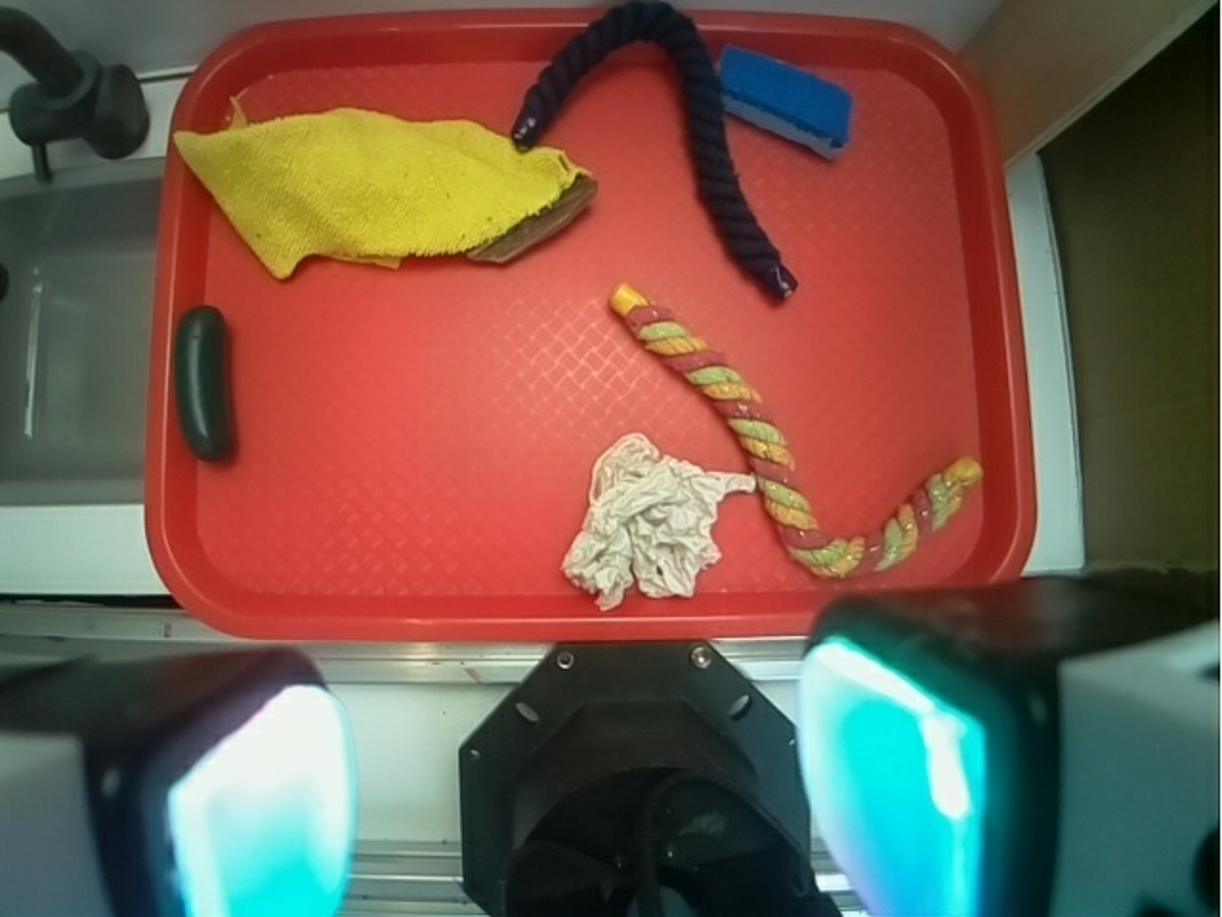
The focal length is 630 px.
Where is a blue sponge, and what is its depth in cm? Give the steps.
Pixel: (789, 98)
Endpoints: (719, 70), (849, 130)
Size in pixels = sqrt((849 - 719)^2 + (130 - 70)^2) = 143 px
Actual size ≈ 6.9 cm
Depth = focal length * actual size / size in pixels = 630 * 6.9 / 143 = 30.4 cm
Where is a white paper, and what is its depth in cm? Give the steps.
Pixel: (648, 518)
Endpoints: (629, 593), (680, 461)
Size in pixels = sqrt((680 - 629)^2 + (593 - 461)^2) = 142 px
Actual size ≈ 6.1 cm
Depth = focal length * actual size / size in pixels = 630 * 6.1 / 142 = 27.1 cm
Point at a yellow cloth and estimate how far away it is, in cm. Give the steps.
Pixel: (365, 188)
Endpoints: (201, 184), (542, 212)
Size in pixels = sqrt((542 - 201)^2 + (212 - 184)^2) = 342 px
Actual size ≈ 15.2 cm
Depth = focal length * actual size / size in pixels = 630 * 15.2 / 342 = 28.0 cm
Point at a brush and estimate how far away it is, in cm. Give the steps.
Pixel: (537, 220)
Endpoints: (484, 262), (596, 185)
Size in pixels = sqrt((596 - 484)^2 + (262 - 185)^2) = 136 px
Actual size ≈ 6.1 cm
Depth = focal length * actual size / size in pixels = 630 * 6.1 / 136 = 28.3 cm
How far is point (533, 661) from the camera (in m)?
0.275
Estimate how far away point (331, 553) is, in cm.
28.1
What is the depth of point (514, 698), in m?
0.252
